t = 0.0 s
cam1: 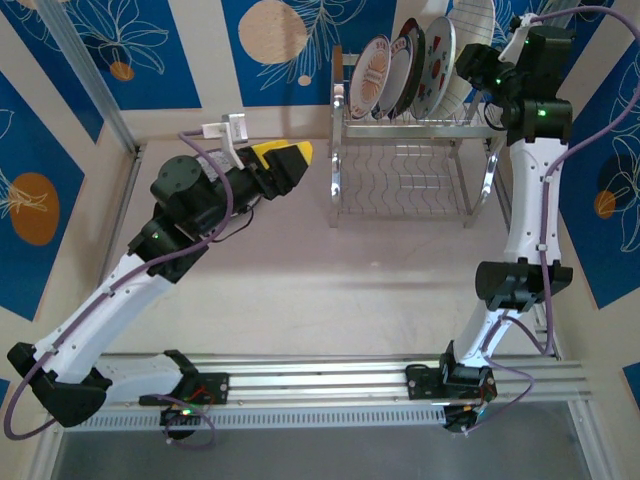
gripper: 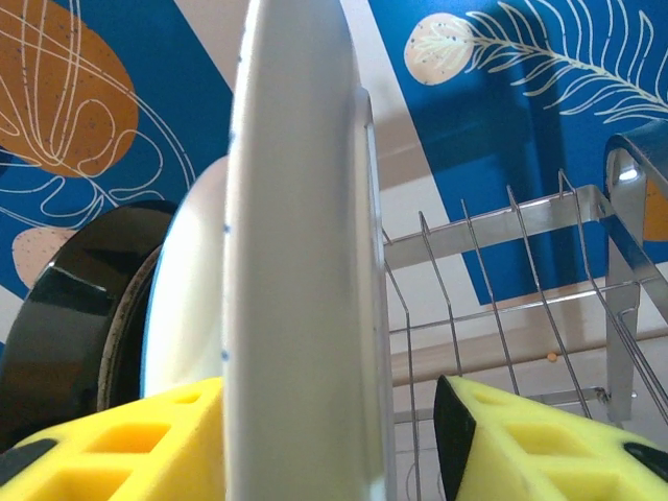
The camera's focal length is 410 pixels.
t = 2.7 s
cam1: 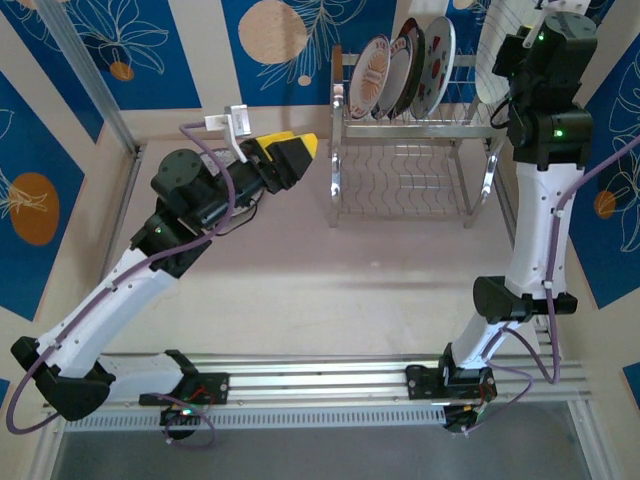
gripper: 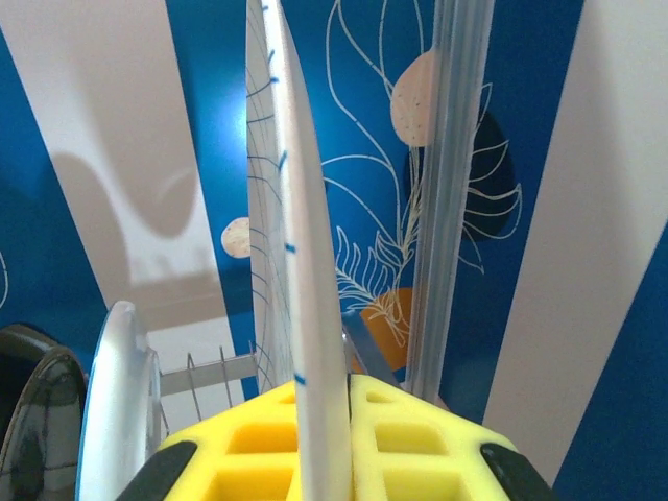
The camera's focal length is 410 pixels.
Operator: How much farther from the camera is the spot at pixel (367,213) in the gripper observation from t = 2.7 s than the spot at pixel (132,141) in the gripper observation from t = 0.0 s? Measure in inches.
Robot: 5.0 inches
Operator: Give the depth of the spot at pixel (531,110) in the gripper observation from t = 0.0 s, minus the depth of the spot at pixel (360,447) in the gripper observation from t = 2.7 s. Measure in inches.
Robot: 10.4 inches
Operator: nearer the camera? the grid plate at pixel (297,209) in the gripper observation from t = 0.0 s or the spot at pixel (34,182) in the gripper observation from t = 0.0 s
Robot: the grid plate at pixel (297,209) in the gripper observation from t = 0.0 s
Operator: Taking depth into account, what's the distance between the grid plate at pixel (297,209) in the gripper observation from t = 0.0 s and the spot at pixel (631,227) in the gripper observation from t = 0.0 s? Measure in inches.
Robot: 10.2 inches
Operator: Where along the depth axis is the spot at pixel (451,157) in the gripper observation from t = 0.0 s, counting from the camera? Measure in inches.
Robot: 14.2 inches
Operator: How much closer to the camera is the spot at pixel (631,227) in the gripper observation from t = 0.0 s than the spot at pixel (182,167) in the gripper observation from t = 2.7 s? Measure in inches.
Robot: 6.2 inches
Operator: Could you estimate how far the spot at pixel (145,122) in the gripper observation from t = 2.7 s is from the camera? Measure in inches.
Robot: 14.7 inches
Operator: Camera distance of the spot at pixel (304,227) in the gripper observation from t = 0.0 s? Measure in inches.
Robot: 2.4 inches
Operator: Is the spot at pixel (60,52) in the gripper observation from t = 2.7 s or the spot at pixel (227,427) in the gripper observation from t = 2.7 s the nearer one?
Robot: the spot at pixel (227,427) in the gripper observation from t = 2.7 s
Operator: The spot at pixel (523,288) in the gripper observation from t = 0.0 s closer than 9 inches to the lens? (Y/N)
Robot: N
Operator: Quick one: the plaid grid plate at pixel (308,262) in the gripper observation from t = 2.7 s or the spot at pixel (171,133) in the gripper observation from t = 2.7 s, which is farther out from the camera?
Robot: the spot at pixel (171,133) in the gripper observation from t = 2.7 s
